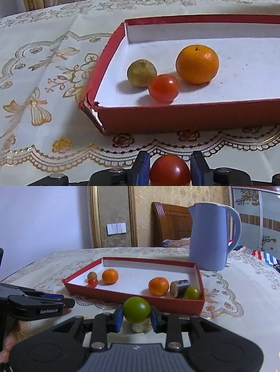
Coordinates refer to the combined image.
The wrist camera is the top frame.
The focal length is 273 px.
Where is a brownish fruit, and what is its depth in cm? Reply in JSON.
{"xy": [141, 73], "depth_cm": 25.7}
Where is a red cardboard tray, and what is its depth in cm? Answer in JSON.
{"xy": [245, 111], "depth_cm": 20.0}
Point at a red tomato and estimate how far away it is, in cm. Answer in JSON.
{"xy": [169, 176], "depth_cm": 13.2}
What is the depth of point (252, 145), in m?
0.202
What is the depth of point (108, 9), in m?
0.533
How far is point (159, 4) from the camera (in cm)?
53.4
